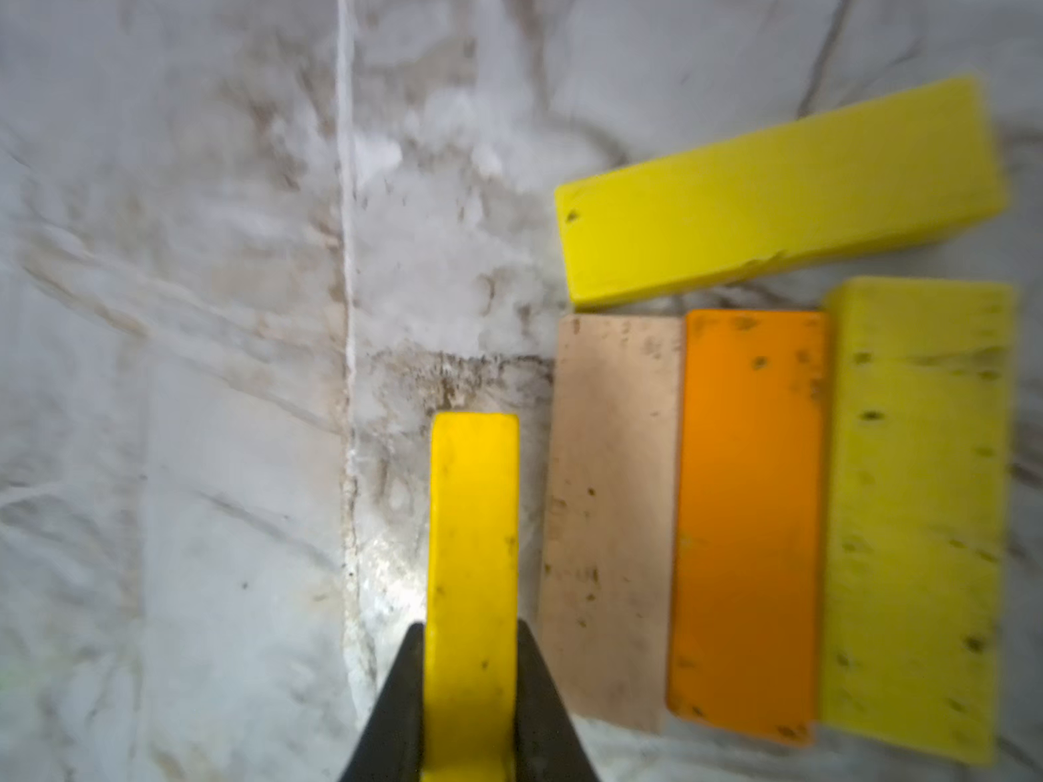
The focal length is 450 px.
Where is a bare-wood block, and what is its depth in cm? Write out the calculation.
Location: (619, 366)
Edge pixels: (545, 519), (674, 525)
Size in the image = sqrt((674 - 545)^2 + (525 - 519)^2) = 129 px
Real size: about 3.0 cm
Distance from the camera = focal length * real size / size in the image = 450 * 3.0 / 129 = 10.5 cm
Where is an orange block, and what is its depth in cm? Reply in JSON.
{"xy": [748, 545], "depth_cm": 10.2}
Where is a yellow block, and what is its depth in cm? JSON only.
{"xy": [877, 174], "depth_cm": 10.1}
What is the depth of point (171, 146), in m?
0.168
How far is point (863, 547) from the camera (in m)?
0.095
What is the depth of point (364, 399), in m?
0.140
